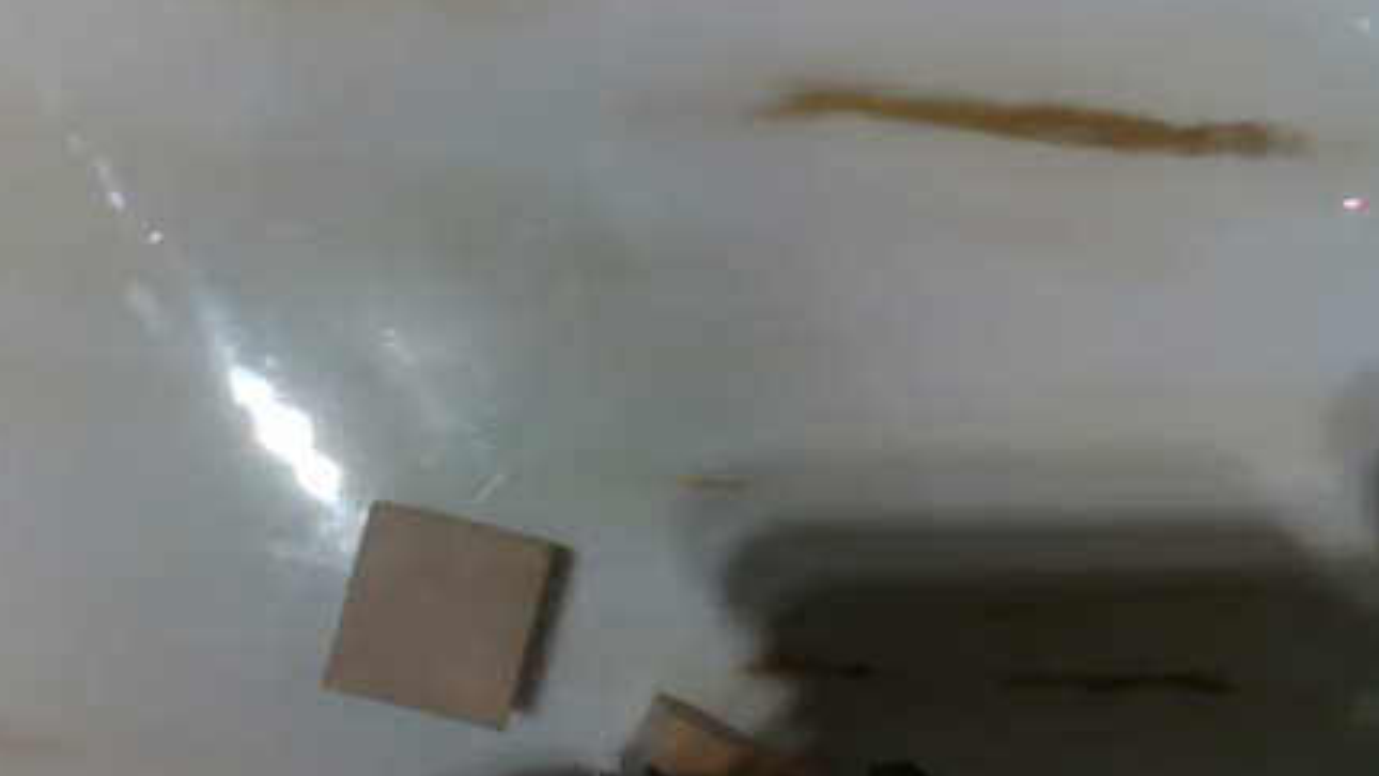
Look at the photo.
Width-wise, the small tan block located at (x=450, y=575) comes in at 28 mm.
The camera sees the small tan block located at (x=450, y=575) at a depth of 219 mm.
